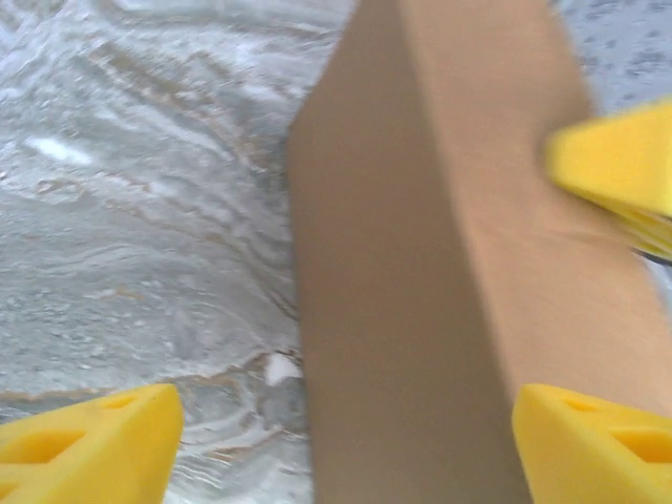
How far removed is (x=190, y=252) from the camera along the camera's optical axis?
0.814 ft

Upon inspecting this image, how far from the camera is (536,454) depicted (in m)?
0.084

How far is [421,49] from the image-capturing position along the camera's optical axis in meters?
0.159

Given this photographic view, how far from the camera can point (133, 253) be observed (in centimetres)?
23.1

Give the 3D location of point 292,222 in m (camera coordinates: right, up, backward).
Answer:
(-0.034, 0.021, -0.290)

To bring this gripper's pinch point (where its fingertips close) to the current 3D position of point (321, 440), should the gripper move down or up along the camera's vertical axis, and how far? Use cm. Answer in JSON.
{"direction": "down", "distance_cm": 6.5}

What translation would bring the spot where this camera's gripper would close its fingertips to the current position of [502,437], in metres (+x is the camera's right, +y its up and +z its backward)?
(0.042, -0.014, -0.016)

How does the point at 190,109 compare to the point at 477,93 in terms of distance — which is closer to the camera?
the point at 477,93

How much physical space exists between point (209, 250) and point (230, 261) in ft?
0.048

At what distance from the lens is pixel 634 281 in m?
0.120

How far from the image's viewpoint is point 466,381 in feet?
0.409

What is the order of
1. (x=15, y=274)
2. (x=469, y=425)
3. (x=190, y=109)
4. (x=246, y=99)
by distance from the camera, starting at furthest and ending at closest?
(x=246, y=99), (x=190, y=109), (x=15, y=274), (x=469, y=425)

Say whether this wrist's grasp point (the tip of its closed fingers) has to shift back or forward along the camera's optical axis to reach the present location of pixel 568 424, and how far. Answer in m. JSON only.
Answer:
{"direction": "back", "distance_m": 0.021}

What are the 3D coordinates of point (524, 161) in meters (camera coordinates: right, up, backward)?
(0.060, 0.030, -0.135)

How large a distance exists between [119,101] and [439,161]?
9.02 inches

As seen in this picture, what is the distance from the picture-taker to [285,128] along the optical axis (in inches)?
12.95

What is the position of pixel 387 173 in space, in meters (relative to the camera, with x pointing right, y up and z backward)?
(0.020, 0.033, -0.175)

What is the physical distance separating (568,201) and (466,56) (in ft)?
0.221

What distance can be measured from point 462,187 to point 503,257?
1.05 inches

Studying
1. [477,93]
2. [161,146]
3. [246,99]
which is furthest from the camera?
[246,99]

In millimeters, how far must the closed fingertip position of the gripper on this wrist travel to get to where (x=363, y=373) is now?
93

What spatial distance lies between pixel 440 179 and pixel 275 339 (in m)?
0.154

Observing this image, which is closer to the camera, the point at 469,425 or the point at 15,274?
the point at 469,425

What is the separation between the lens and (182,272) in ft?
0.788

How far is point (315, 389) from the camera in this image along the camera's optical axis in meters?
0.232

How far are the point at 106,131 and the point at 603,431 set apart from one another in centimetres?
28.6

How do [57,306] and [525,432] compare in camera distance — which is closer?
[525,432]
